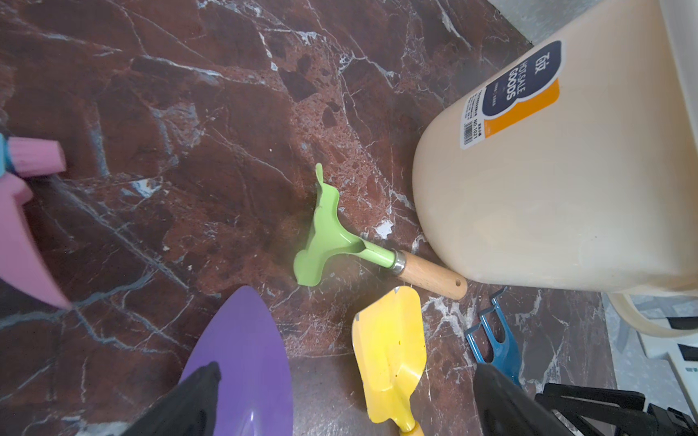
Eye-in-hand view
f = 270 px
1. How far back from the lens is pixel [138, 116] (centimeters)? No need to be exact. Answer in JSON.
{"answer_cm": 15}
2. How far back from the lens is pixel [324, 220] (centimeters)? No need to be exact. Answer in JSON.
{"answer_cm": 20}
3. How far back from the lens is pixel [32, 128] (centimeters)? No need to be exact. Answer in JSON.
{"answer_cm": 13}
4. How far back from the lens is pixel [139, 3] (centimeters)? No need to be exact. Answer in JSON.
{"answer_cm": 16}
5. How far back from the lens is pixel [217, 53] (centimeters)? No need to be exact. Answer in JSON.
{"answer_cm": 18}
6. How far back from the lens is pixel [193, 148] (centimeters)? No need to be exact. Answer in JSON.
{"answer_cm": 16}
